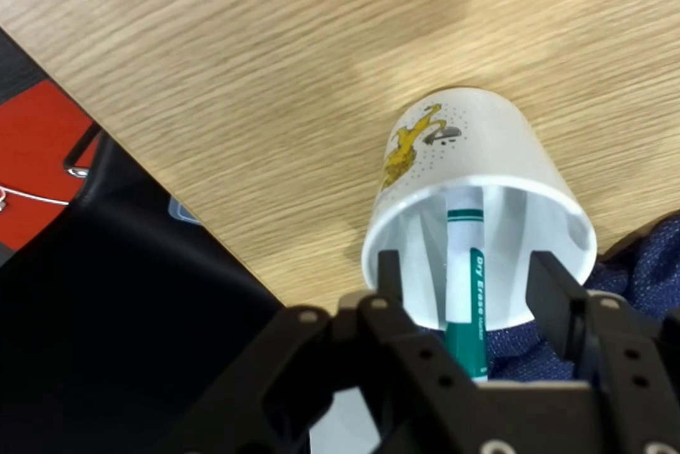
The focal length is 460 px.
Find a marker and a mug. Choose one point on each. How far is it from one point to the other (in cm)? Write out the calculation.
Marker: pixel (459, 292), depth ≈ 21.3 cm
Mug: pixel (488, 145), depth ≈ 17.9 cm
Gap across the image ≈ 6.2 cm
Depth gap = 21.3 - 17.9 = 3.4 cm
Distance = sqrt(gap across the image^2 + depth gap^2) = sqrt(6.2^2 + 3.4^2) = 7.1 cm
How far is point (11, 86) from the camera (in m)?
1.037
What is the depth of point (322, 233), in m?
0.305
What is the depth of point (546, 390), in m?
0.094
